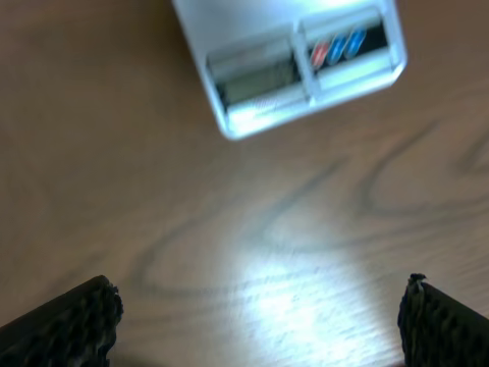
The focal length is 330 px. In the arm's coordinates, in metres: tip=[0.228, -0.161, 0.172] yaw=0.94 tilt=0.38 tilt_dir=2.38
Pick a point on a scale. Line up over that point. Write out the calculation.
Scale: pixel (293, 56)
Going straight down, the gripper lands at: (250, 205)
Error right in the image: about 0.031 m
Error up in the image: about 0.117 m
Image right, in the arm's axes = (cos(yaw), sin(yaw)) = (cos(0.94), sin(0.94)) = (0.590, 0.808)
Image up, in the arm's axes = (-sin(yaw), cos(yaw)) = (-0.808, 0.590)
Move = error right * image right + error up * image up = 0.031 * (0.590, 0.808) + 0.117 * (-0.808, 0.590) = (-0.076, 0.094) m
Target = tip + move = (0.228, -0.161) + (-0.076, 0.094) = (0.152, -0.067) m
Length of the move = sqrt((-0.076)^2 + 0.094^2) = 0.121 m
Lined up before the move (within 0.02 m)? 0.121 >= 0.02, so no
